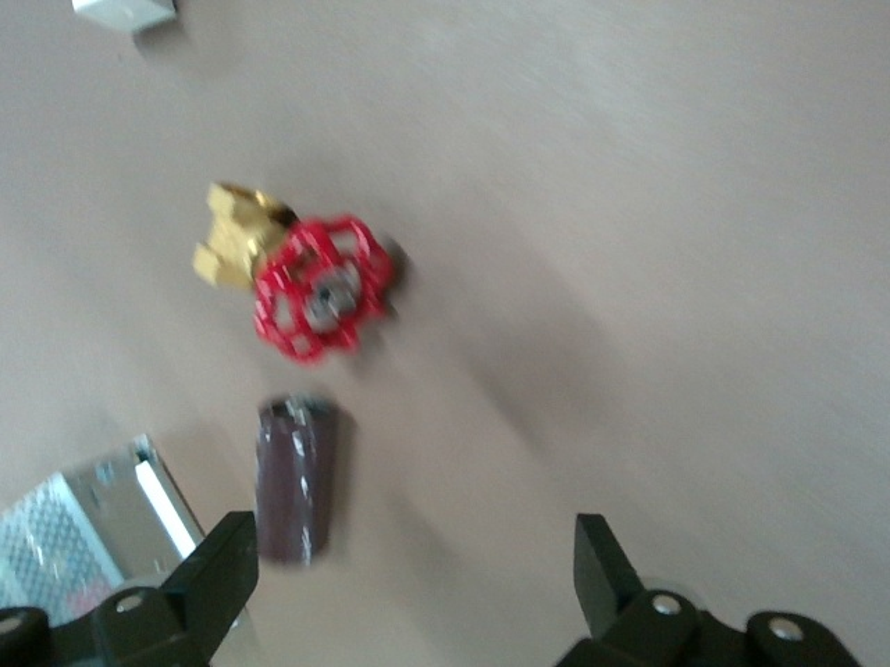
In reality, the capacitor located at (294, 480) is 2.9cm wide.
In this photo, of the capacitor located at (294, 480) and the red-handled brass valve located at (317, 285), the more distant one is the capacitor.
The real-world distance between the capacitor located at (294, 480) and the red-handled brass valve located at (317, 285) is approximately 8.1cm.
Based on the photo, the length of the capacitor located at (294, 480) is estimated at 6.5cm.
